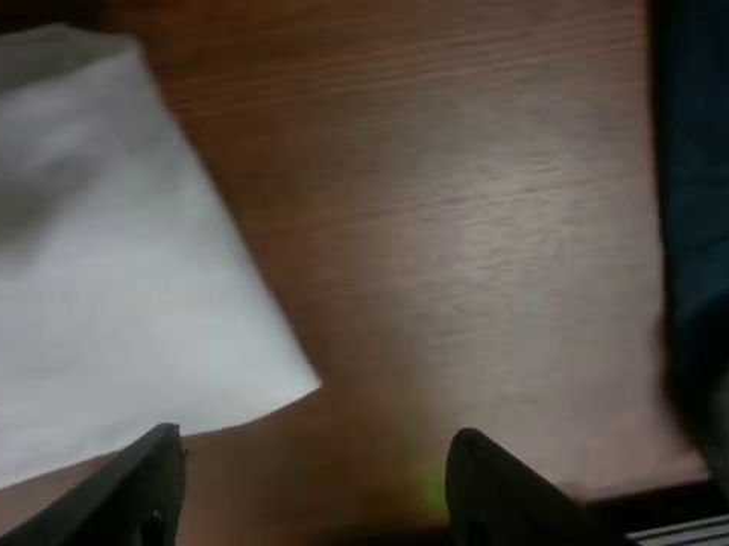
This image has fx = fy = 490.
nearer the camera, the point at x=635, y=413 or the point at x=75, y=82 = The point at x=75, y=82.
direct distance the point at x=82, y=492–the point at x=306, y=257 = 5 inches.
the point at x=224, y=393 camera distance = 8 inches.
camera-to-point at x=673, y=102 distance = 7 inches.
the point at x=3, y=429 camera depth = 8 inches.
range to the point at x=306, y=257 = 7 inches.
